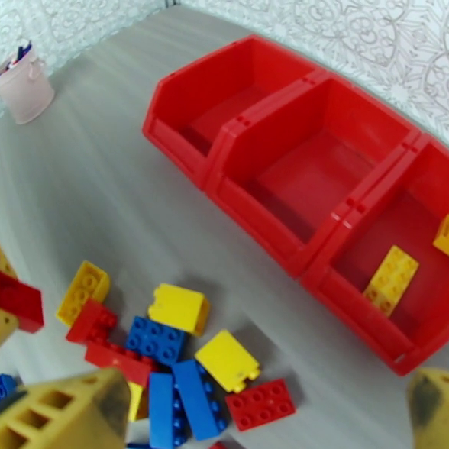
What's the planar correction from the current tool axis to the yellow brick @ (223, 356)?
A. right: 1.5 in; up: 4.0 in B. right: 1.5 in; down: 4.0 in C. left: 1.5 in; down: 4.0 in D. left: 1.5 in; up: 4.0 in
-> C
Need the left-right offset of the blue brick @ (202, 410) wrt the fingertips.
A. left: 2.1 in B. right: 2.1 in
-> A
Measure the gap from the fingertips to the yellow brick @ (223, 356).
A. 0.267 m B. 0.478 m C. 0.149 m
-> C
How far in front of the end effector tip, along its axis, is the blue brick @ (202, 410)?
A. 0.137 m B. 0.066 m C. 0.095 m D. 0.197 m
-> B
